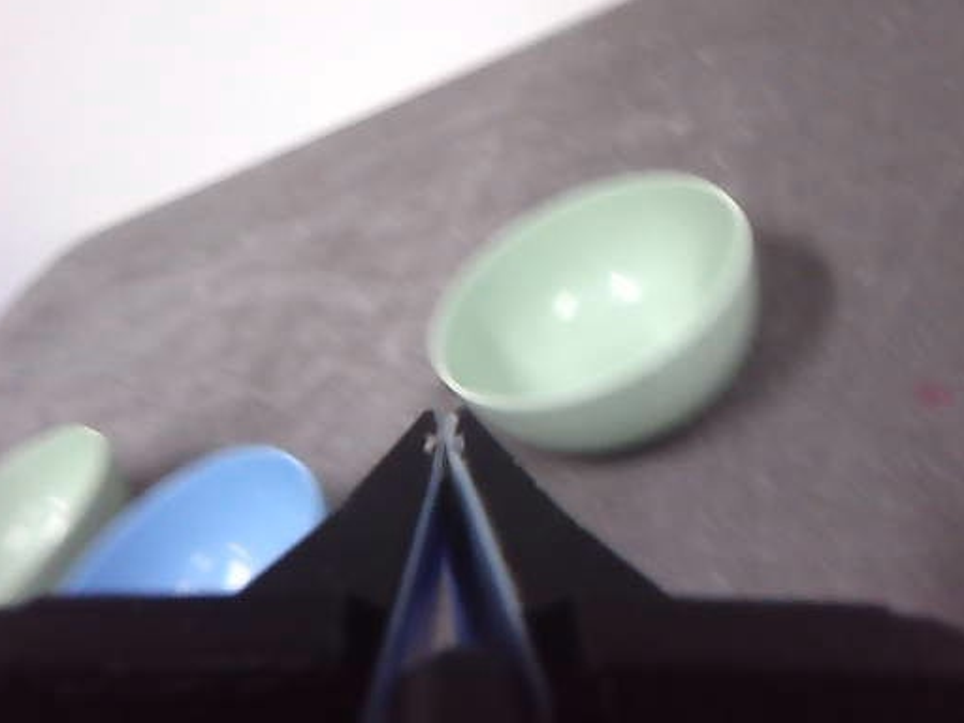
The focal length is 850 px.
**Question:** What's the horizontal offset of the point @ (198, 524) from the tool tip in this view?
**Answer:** 110 mm left, approximately.

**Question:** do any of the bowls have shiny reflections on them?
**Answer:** yes, bright highlights inside

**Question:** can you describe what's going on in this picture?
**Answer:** a dark gripper with its jaws closed together points at a pale green bowl on a grayish surface. part of a blue bowl and another pale green one show at the lower left. the area past the edge of the surface is bright white.

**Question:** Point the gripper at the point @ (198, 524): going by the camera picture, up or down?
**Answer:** I'd say down.

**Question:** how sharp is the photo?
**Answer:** it's fairly soft and blurry overall.

